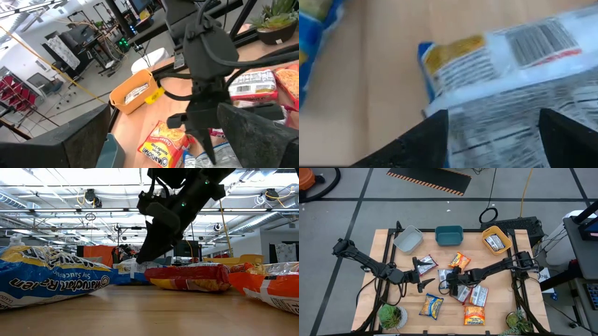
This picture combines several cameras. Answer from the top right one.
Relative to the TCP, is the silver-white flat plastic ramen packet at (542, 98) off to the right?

yes

